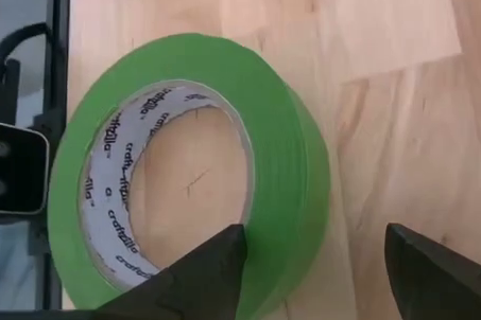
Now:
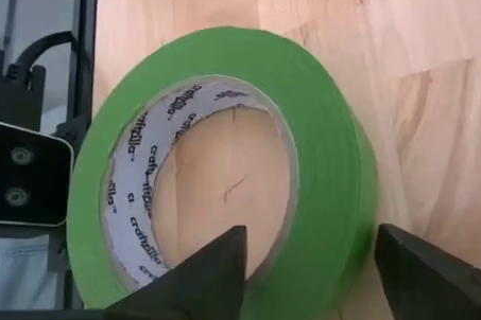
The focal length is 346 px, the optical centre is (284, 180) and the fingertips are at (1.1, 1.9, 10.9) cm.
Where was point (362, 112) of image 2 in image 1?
[309, 114]
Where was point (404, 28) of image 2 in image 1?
[348, 37]
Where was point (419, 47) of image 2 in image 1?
[360, 55]
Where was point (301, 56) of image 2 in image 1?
[258, 65]
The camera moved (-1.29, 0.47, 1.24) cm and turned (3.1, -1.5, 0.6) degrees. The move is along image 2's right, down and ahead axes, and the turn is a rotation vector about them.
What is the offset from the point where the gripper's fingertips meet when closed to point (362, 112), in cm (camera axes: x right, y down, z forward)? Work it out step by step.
Match in image 1: (309, 114)
Lens distortion: small
Corrected for the turn = (309, 114) rotated by (-3.1, 1.5, -0.6) degrees = (317, 133)
Disparity in x = 317 - 362 = -45 px
Pixels from centre = 317 - 284 = 33 px
Depth = (focal length * move right - pixels from centre * move ahead) / disparity = (346 * (-1.29) - 33 * 1.24) / (-45) = (-446.34 - 40.92) / (-45) = -487.26 / (-45) = 10.8 cm
Right of the camera = (x - centre x) * depth / focal length = (362 - 284) * 10.8 / 346 = 2.4 cm
Down from the camera = (y - centre y) * depth / focal length = (112 - 180) * 10.8 / 346 = -2.1 cm
From the fingertips = (right, down, depth) - fingertips = (2.4, -2.1, 10.8) - (1.1, 1.9, 10.9) = (1.3, -4.0, -0.1) cm
If I closed now, would that point be between the fingertips? no
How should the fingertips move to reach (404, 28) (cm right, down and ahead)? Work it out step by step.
Match in image 1: (348, 37)
Lens distortion: small
Corrected for the turn = (348, 37) rotated by (-3.1, 1.5, -0.6) degrees = (355, 57)
Disparity in x = 355 - 404 = -49 px
Pixels from centre = 355 - 284 = 71 px
Depth = (focal length * move right - pixels from centre * move ahead) / disparity = (346 * (-1.29) - 71 * 1.24) / (-49) = (-446.34 - 88.04) / (-49) = -534.38 / (-49) = 10.9 cm
Right of the camera = (x - centre x) * depth / focal length = (404 - 284) * 10.9 / 346 = 3.8 cm
Down from the camera = (y - centre y) * depth / focal length = (28 - 180) * 10.9 / 346 = -4.8 cm
From the fingertips = (right, down, depth) - fingertips = (3.8, -4.8, 10.9) - (1.1, 1.9, 10.9) = (2.7, -6.7, 0.0) cm
If I closed now, would that point be between the fingertips? no
